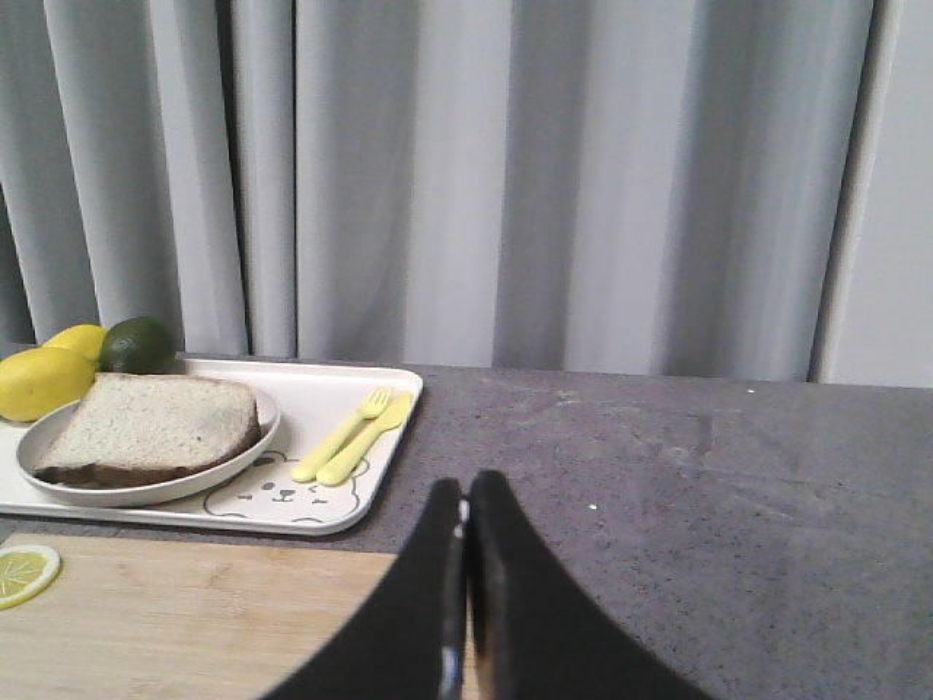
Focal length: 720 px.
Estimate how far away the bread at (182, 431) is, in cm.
52.4
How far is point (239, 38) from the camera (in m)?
0.698
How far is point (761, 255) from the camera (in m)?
0.730
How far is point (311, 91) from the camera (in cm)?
70.0
